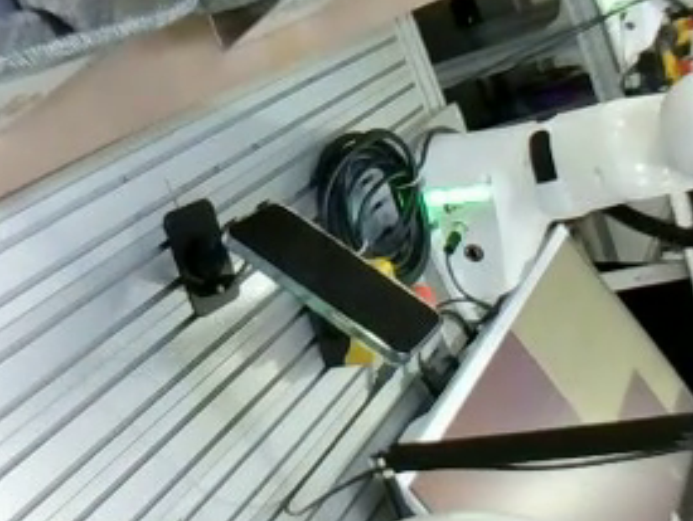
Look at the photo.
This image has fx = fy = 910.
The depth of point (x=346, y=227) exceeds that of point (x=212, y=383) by 6.5 inches.
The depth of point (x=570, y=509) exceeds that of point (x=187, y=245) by 10.6 inches.
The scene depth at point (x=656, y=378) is 48.4 inches.
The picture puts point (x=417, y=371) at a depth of 37.7 inches.
